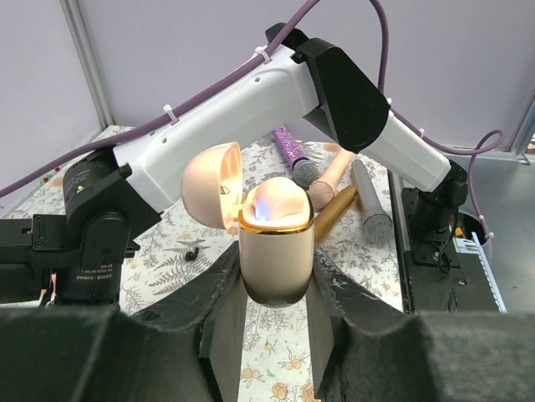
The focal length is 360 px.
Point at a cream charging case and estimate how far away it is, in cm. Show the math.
Pixel: (277, 240)
Endpoints: (207, 149), (307, 284)
Span in the image = √((307 − 207)² + (284 − 149)²) = 168 px
Actual span ≈ 4.9 cm
Distance from the camera = focal length × actual span / span in the image = 360 × 4.9 / 168 = 10.5 cm
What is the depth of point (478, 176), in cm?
76.6
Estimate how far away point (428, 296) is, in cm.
52.3
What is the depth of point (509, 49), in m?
0.730
